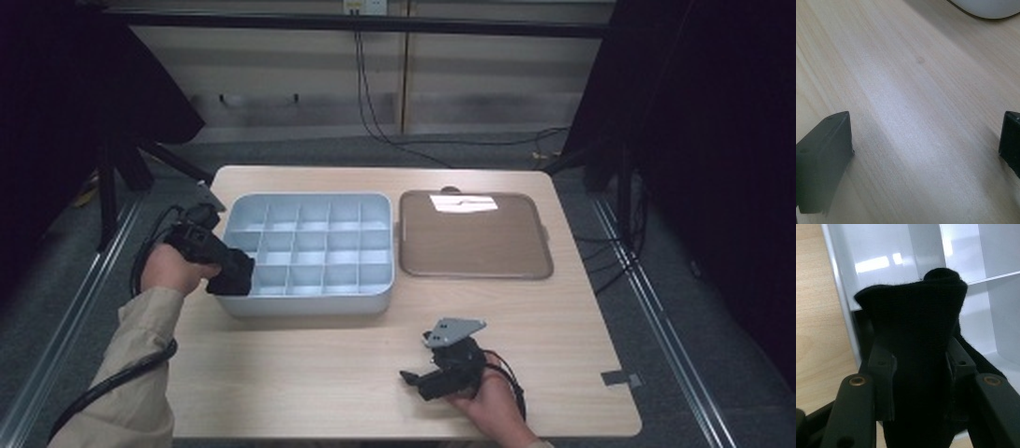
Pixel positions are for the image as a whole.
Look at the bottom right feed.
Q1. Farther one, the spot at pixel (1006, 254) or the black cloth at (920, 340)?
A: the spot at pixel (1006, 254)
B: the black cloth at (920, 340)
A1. A

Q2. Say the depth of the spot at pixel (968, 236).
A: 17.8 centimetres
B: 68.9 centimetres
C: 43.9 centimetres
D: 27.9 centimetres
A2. A

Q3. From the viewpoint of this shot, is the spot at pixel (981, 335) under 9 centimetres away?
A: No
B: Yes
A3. A

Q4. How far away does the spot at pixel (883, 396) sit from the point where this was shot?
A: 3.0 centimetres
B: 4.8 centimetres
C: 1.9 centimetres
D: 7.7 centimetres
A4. D

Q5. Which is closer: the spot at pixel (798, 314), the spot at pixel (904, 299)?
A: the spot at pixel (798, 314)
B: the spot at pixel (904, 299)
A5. B

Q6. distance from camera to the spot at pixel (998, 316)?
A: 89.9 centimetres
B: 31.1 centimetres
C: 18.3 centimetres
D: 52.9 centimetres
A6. C

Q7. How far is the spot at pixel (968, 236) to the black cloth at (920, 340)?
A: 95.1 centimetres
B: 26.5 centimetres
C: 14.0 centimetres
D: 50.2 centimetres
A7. C

